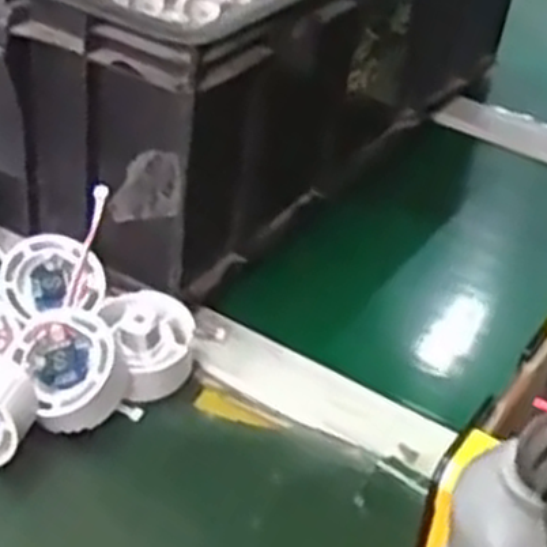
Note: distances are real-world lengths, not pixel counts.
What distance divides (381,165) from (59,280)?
26.2 centimetres

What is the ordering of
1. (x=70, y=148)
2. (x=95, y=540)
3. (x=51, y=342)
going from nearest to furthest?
(x=95, y=540) < (x=51, y=342) < (x=70, y=148)

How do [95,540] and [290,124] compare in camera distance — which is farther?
[290,124]

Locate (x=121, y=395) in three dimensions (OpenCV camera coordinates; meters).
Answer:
(-0.074, 0.059, 0.528)

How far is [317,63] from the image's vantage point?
0.628 meters

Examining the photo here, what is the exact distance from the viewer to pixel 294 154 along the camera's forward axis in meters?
0.656

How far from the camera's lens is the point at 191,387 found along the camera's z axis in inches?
21.74

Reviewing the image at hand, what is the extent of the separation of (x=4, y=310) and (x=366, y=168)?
28.5 cm

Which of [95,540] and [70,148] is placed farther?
[70,148]

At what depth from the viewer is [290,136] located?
0.642 m

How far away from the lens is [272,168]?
63.6 cm

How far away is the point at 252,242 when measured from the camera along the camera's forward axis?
0.646 m

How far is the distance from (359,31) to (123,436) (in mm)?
287

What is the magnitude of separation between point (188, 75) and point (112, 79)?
0.051 metres

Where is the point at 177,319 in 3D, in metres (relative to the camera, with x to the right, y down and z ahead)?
(-0.050, 0.023, 0.560)

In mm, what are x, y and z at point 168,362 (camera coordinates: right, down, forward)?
(-53, 44, 544)

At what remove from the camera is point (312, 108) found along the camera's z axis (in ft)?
2.127

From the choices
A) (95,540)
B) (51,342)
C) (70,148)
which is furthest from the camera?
(70,148)

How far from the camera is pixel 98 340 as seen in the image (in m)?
0.512

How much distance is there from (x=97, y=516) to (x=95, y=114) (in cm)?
20.1

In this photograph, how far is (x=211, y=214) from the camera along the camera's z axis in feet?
1.937

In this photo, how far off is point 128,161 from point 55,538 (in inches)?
7.57
